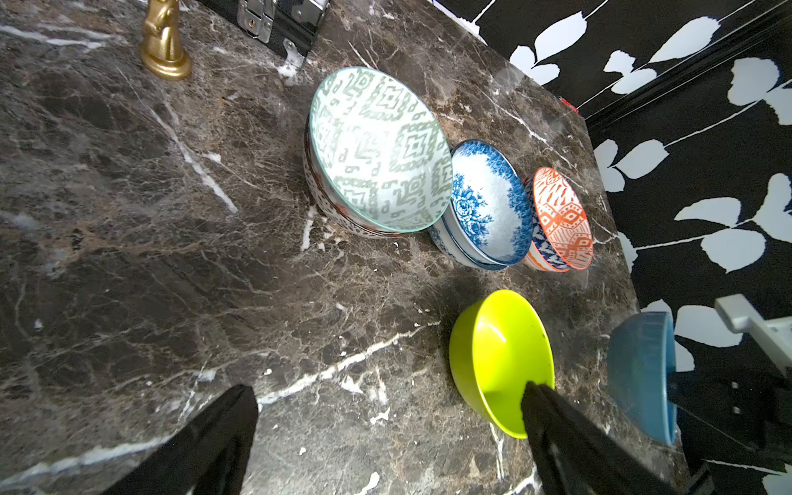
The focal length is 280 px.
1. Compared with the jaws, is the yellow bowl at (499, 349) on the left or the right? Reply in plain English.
With respect to the fingers, the yellow bowl at (499, 349) is located on the right.
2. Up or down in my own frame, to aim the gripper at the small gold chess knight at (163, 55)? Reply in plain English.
In gripper coordinates, pointing straight at the small gold chess knight at (163, 55) requires the gripper to move up.
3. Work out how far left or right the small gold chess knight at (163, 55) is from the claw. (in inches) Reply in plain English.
The left/right displacement of the small gold chess knight at (163, 55) relative to the tool tip is 5.9 in left.
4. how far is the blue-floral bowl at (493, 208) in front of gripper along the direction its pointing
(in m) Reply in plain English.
The forward distance from the fingertips along the tool axis to the blue-floral bowl at (493, 208) is 0.225 m.
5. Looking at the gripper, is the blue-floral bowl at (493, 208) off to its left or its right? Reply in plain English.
Relative to the end effector, the blue-floral bowl at (493, 208) falls on the right.
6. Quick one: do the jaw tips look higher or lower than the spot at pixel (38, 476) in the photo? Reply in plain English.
In the photo, the jaw tips appear higher than the spot at pixel (38, 476).
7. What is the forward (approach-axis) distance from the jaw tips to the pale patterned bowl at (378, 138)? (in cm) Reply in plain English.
For the fingertips to be even with the pale patterned bowl at (378, 138), the arm must advance 19.0 cm.
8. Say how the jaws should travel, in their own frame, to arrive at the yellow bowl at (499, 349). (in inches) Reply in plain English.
Measured from the fingertips in the gripper's frame, the yellow bowl at (499, 349) lies 4.5 in right, 5.3 in down and 5.7 in forward.
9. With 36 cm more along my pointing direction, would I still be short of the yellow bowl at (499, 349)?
No
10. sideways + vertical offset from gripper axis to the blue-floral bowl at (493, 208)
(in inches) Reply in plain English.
To line the gripper up with the blue-floral bowl at (493, 208) in its own frame, it should move 4.5 in right and 0.8 in down.
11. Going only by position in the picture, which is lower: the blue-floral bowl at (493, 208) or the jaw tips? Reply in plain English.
The jaw tips are lower in the picture.
